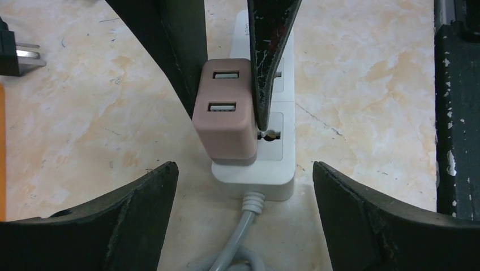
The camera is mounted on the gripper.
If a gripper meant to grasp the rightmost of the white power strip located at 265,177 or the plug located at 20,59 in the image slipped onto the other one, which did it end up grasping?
the plug
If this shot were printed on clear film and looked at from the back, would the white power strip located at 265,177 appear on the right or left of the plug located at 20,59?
left
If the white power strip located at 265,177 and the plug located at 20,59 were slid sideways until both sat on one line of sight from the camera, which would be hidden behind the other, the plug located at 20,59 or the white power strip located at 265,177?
the plug
